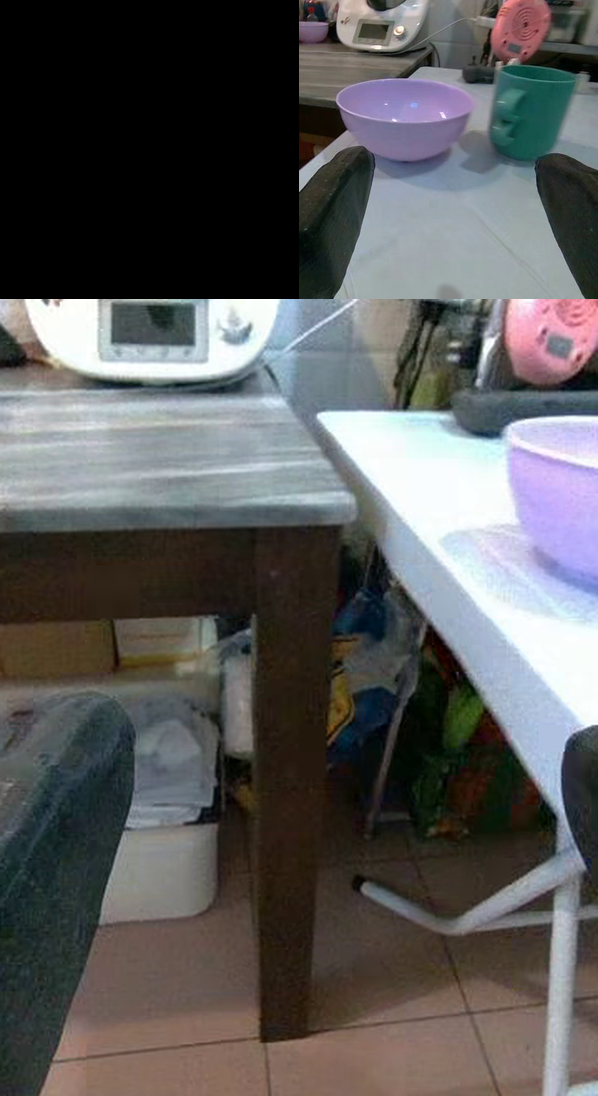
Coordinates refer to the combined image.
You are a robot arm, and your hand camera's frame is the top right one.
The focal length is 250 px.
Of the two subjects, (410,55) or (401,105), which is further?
(410,55)

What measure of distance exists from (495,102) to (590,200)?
8.14 inches

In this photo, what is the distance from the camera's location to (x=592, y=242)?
7.1 cm

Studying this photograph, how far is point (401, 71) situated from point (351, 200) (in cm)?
60.0

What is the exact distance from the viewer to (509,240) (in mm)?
188

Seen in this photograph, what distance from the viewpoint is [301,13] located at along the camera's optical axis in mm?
950

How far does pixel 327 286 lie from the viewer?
0.063m

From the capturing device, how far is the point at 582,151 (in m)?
0.323

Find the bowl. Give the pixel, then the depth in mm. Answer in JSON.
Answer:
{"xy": [404, 115], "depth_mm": 315}

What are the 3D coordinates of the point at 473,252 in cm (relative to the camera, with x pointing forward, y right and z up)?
(17.6, 1.7, -7.1)

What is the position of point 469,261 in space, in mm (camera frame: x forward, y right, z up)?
(169, 14, -74)

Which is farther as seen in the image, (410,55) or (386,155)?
(410,55)

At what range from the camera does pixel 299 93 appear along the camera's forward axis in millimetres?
428

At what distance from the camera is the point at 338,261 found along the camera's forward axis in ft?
0.217

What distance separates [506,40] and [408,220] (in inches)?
20.94

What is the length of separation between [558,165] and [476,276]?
10.4cm

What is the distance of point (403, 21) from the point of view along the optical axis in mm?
753

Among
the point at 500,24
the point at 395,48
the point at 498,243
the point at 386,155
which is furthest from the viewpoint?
the point at 395,48
